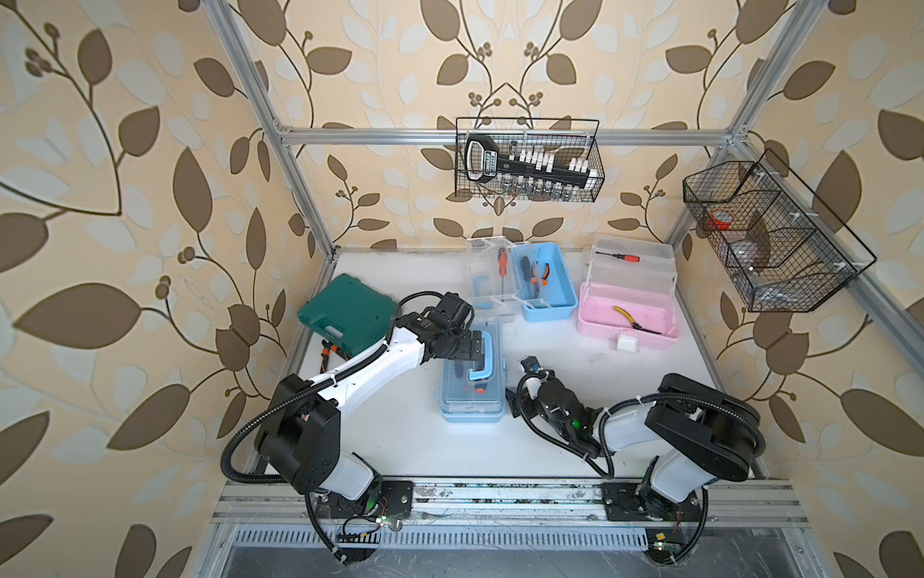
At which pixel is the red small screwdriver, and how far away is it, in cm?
(633, 258), 104.2 cm
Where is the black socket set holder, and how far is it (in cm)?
(484, 163), 88.0 cm
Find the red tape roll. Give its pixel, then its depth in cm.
(722, 219), 82.0 cm
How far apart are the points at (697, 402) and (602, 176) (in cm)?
55.9
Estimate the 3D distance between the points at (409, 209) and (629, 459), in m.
0.913
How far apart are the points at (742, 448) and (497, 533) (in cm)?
49.7
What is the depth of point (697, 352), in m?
0.981
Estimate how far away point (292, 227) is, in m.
1.048
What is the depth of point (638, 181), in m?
1.048
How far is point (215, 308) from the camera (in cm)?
74.0
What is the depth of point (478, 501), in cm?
76.5
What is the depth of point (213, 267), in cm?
74.0
